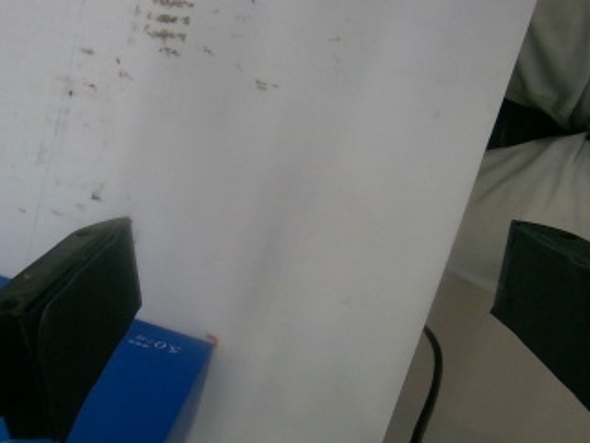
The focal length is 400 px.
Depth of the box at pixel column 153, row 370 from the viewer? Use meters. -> approx. 0.242 m
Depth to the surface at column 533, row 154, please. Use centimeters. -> approx. 44.9 cm
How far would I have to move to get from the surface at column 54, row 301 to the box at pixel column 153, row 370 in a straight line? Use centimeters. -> approx. 20.2 cm
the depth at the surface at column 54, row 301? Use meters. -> approx. 0.063 m
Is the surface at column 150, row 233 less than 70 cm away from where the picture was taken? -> yes
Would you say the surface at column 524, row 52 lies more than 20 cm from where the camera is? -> yes
